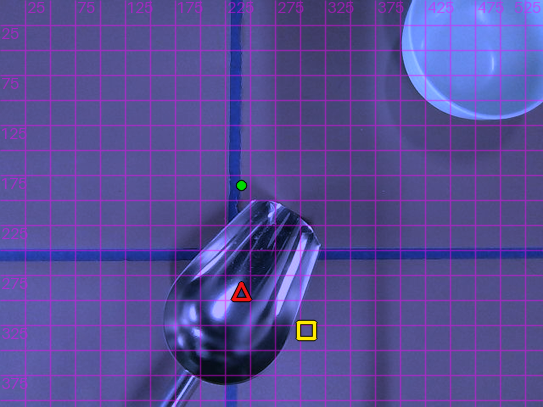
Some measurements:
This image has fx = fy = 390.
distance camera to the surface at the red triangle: 31.3 centimetres
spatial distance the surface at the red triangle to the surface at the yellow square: 7.4 centimetres
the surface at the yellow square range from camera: 34.2 centimetres
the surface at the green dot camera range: 33.9 centimetres
